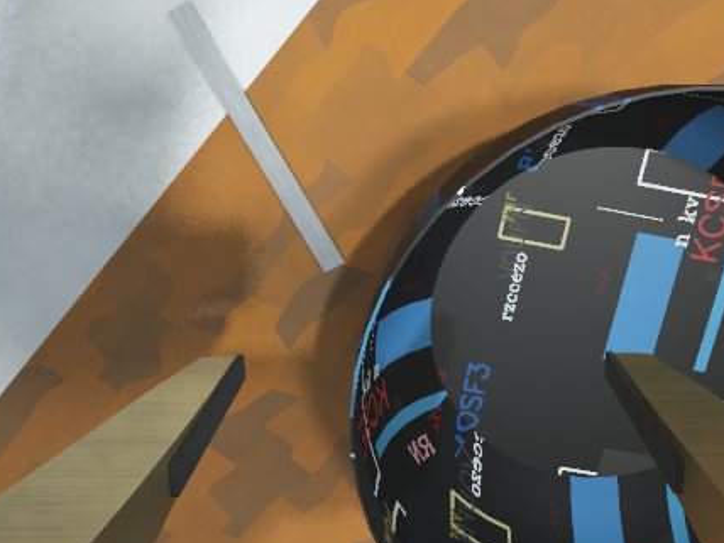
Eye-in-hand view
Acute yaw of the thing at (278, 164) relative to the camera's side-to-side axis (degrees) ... 60
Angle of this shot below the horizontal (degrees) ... 72
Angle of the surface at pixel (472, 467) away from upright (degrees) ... 36
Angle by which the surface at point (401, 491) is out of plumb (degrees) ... 11
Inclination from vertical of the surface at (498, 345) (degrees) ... 90
